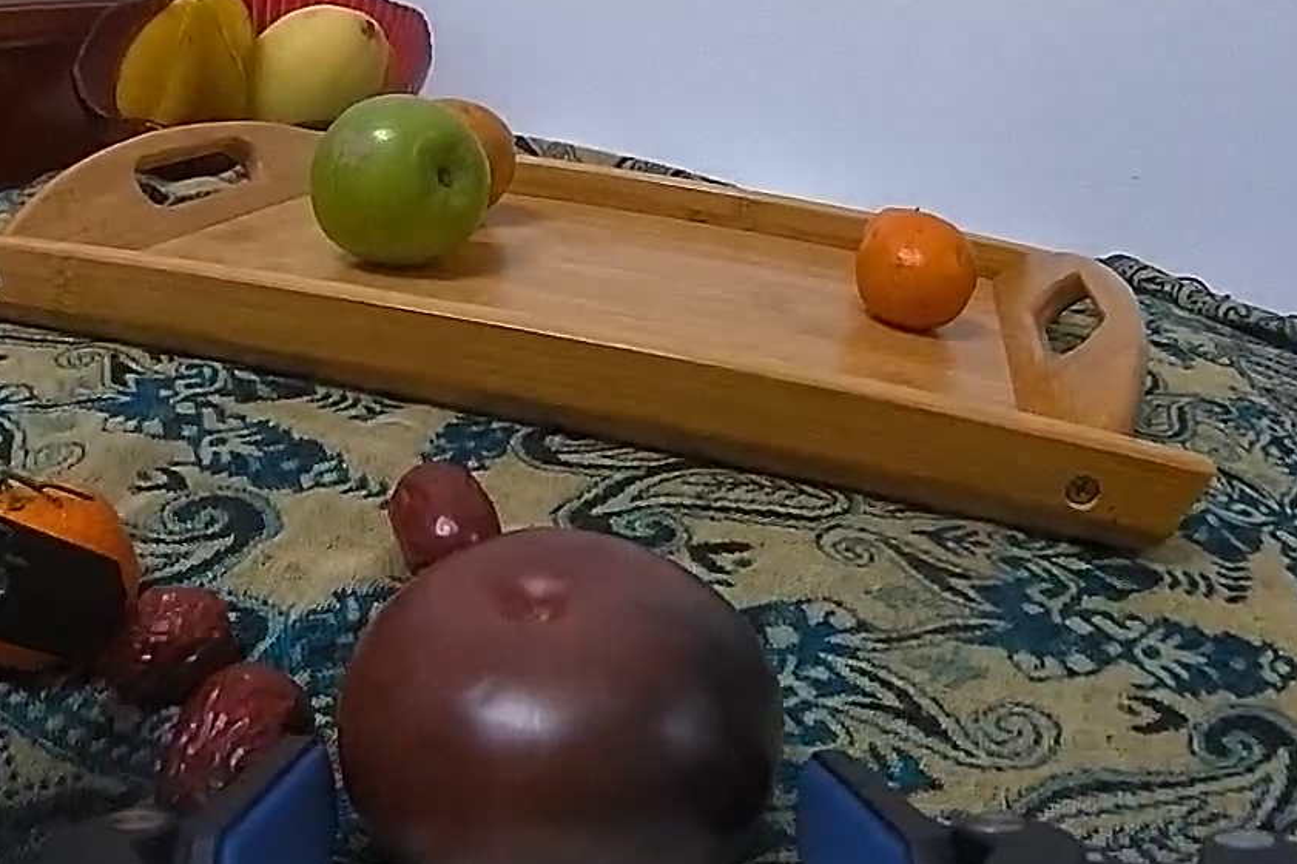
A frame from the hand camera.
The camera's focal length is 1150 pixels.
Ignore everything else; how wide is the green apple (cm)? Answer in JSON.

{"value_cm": 6.0}

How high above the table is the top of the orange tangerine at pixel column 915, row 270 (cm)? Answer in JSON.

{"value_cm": 4.8}

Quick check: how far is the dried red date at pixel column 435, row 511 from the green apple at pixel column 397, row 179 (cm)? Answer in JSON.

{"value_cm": 17.0}

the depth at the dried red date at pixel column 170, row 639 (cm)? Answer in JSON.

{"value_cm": 19.0}

